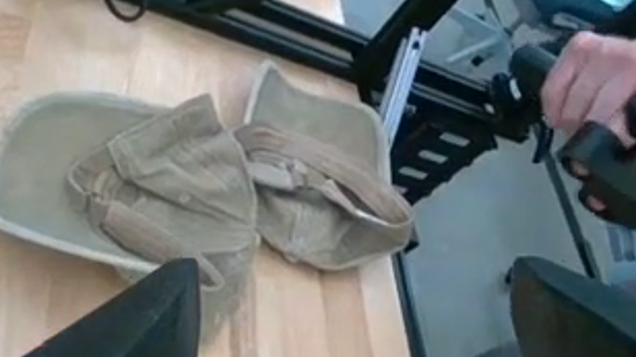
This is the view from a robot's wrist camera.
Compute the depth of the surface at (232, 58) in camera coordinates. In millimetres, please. It's roughly 712 millimetres from the lens.
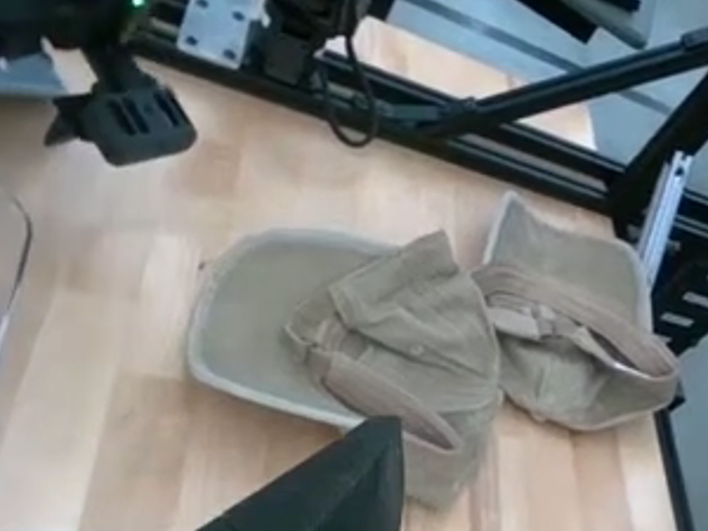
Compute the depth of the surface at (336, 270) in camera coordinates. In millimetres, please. It's roughly 560 millimetres from the lens.
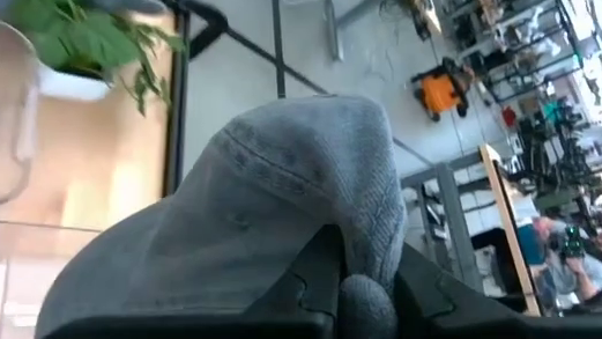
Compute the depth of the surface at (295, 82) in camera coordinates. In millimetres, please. It's roughly 2508 millimetres from the lens.
